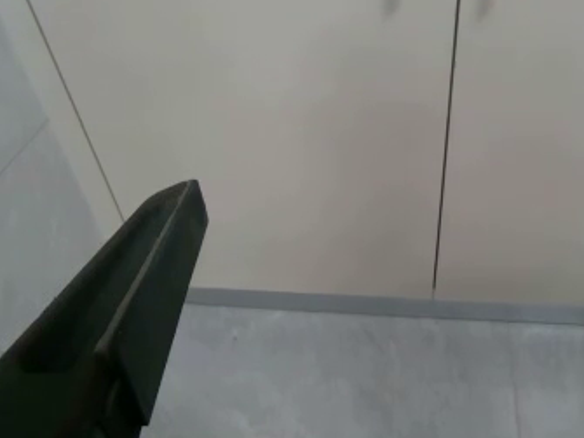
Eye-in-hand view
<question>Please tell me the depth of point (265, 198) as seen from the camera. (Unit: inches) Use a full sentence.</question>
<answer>The distance from the camera to point (265, 198) is 25.8 inches.</answer>
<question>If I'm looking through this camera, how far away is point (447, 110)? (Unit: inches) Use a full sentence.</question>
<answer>From the lens, point (447, 110) is about 21.1 inches away.</answer>
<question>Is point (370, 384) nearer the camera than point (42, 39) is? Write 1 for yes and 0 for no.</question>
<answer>0</answer>
